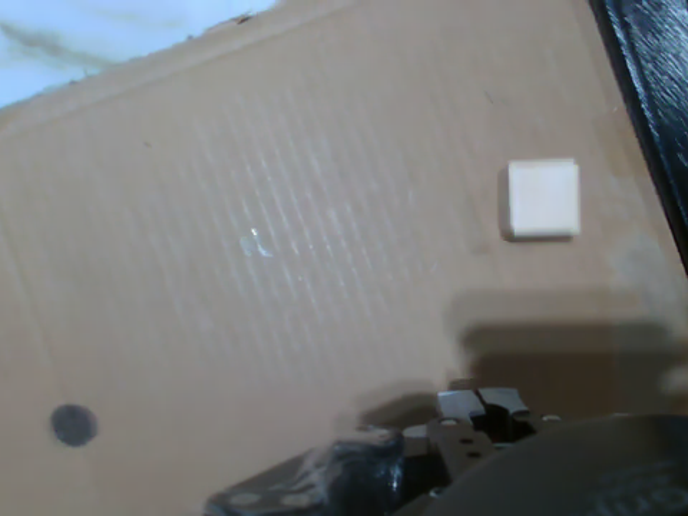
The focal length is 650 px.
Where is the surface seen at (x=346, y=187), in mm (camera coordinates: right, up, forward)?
(1, 35, 317)

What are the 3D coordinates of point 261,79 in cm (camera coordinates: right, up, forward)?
(-4.0, 8.7, 32.0)

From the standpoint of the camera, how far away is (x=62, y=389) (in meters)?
0.322

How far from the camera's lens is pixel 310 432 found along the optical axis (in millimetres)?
316

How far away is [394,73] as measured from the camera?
0.317 m

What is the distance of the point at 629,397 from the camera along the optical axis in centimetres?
30.9

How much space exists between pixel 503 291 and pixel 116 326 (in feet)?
0.621

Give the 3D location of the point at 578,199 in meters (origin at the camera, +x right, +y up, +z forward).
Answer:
(0.103, 0.025, 0.282)

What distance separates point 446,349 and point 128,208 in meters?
0.170

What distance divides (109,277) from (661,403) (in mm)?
274

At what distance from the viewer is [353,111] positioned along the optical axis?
318mm

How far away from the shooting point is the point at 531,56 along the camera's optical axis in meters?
0.314

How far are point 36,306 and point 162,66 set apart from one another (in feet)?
0.434

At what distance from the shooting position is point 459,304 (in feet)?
1.028

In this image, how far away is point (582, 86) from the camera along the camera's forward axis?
1.026 feet

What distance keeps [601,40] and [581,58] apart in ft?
0.041

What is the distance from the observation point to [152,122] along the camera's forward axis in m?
0.322

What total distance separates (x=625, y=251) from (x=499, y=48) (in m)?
0.116
